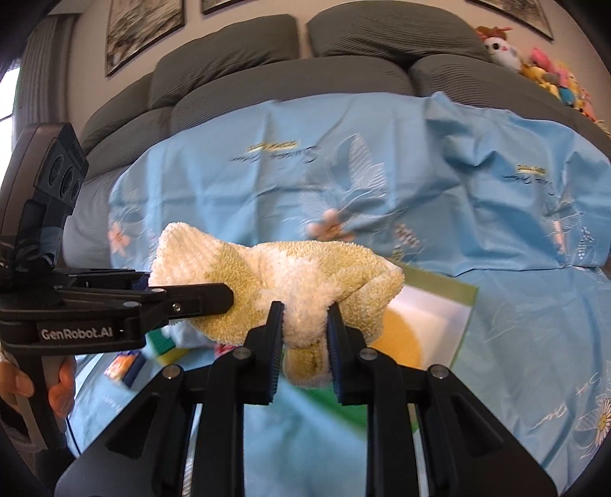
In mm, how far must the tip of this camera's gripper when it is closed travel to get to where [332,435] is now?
158

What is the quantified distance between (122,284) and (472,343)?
397 mm

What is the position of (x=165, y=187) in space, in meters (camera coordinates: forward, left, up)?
(0.452, 0.324, 0.142)

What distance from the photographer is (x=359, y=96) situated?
0.363 meters

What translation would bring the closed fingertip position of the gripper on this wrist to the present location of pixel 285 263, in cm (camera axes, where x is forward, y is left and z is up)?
(1.4, 1.5, 2.8)

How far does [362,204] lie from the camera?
363 millimetres

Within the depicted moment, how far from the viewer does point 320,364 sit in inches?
4.91

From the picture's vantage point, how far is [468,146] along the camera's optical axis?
1.103 feet

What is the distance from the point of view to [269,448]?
0.170 meters

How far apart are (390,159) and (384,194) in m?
0.061

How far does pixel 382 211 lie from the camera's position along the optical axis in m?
0.358

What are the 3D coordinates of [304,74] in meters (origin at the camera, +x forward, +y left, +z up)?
(0.469, 0.005, 0.439)

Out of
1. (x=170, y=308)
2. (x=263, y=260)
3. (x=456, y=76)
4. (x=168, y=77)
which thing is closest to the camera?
(x=170, y=308)

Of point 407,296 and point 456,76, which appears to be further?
point 456,76

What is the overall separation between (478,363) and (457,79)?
63.0 centimetres

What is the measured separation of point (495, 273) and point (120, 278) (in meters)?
0.559

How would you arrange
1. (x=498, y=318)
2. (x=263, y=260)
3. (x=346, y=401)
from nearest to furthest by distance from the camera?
(x=346, y=401) < (x=263, y=260) < (x=498, y=318)

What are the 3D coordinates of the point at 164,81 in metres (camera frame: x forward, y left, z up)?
(0.546, 0.499, 0.591)

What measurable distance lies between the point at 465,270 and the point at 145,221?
75.1 centimetres

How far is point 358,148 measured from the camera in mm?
358

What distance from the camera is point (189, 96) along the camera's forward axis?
0.539 meters

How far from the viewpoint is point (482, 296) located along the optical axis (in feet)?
1.047

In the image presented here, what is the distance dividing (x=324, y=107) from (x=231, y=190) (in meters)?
0.234

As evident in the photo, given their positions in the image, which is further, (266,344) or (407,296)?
(407,296)

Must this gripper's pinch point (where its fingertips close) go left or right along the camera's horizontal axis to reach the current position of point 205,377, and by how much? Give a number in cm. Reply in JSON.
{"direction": "left", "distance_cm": 3.6}

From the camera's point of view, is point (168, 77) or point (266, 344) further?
point (168, 77)

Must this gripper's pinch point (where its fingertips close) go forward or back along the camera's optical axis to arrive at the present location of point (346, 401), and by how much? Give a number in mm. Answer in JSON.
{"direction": "back", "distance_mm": 64}
